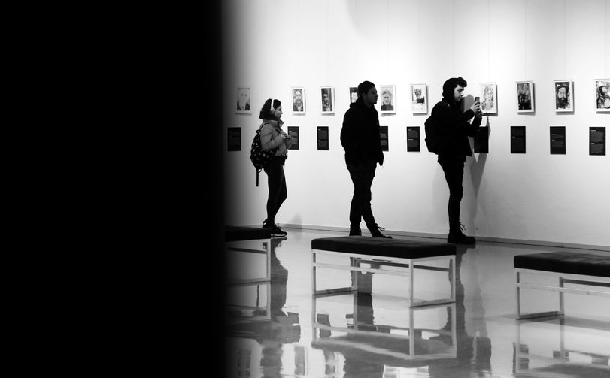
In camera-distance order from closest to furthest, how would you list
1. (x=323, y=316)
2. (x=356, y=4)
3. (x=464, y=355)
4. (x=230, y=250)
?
(x=230, y=250), (x=464, y=355), (x=323, y=316), (x=356, y=4)

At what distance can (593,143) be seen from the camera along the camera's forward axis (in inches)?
521

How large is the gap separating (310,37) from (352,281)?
7.50 meters

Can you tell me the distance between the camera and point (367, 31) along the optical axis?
16.0 metres

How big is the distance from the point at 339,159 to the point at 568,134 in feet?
14.0

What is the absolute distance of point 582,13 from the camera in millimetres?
13346

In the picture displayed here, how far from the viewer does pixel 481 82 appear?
14479 millimetres

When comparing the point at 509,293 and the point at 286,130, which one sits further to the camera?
the point at 286,130

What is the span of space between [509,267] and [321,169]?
5873 millimetres

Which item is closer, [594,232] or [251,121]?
[594,232]

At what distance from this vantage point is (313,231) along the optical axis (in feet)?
55.1

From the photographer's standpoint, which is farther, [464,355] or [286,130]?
[286,130]

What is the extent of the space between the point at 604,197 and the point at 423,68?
3598mm

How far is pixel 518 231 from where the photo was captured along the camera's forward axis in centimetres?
1420

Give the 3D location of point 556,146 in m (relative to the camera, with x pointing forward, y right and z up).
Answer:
(13.64, 3.46, 0.59)

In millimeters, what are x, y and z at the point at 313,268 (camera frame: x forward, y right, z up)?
(9544, 80, -770)

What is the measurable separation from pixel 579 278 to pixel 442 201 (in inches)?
205

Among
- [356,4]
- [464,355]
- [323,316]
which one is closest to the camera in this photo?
[464,355]

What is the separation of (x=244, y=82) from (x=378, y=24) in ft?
49.6

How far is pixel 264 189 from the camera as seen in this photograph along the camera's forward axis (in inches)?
693

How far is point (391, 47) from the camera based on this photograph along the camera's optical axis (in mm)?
15710

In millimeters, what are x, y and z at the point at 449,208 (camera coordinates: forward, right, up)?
(14146, 2061, -279)

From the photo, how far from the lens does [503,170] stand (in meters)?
14.4
